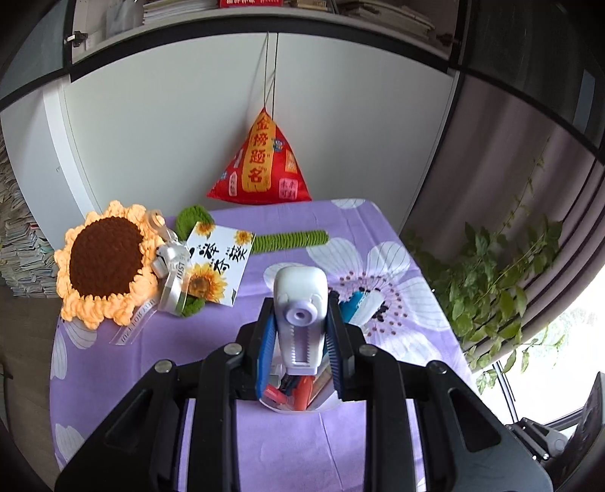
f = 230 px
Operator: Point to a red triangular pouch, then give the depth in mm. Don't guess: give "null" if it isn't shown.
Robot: (261, 163), 411 millimeters
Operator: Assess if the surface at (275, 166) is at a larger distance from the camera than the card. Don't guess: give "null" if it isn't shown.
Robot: yes
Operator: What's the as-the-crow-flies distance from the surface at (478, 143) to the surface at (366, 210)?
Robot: 503 millimeters
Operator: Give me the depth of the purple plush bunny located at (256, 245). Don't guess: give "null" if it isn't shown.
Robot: null
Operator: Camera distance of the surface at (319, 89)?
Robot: 439 millimeters
